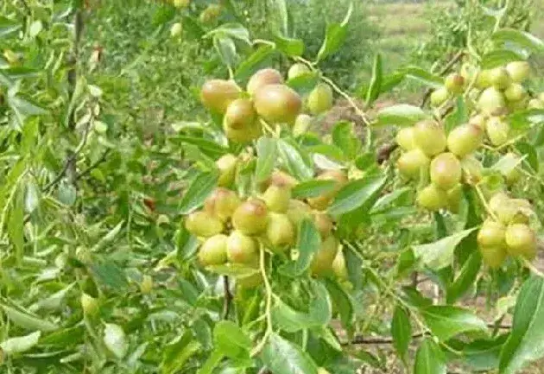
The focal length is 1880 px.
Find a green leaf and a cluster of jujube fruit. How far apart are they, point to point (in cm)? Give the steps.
Green leaf: pixel (451, 321), depth ≈ 125.3 cm
Cluster of jujube fruit: pixel (264, 104), depth ≈ 121.4 cm
Gap in the image plane ≈ 19.0 cm
Depth gap = 125.3 − 121.4 = 3.9 cm
Distance = √(gap in the image plane² + depth gap²) = √(19.0² + 3.9²) = 19.4 cm
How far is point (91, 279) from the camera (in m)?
1.58
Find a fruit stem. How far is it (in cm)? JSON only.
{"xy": [268, 304], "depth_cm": 119.4}
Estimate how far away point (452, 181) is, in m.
1.23
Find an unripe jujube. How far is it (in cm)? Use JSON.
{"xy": [278, 104], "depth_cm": 120.4}
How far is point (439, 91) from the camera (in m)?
1.46
